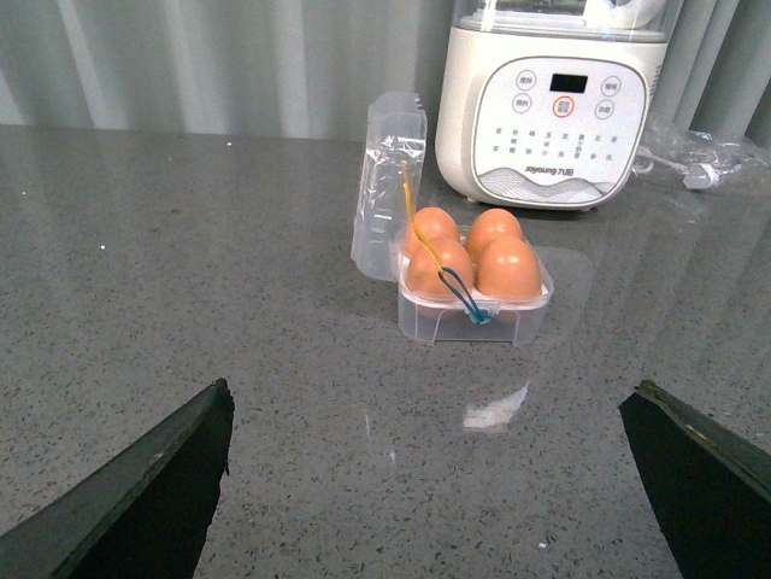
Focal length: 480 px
how far is the egg at column 496, row 222 in front of gripper along the direction its pointing
A. 876 millimeters
B. 464 millimeters
C. 245 millimeters
D. 130 millimeters
C
Determine the left-right offset of the egg at column 496, row 222 from the fingertips.
A. 71 millimeters to the left
B. 71 millimeters to the right
B
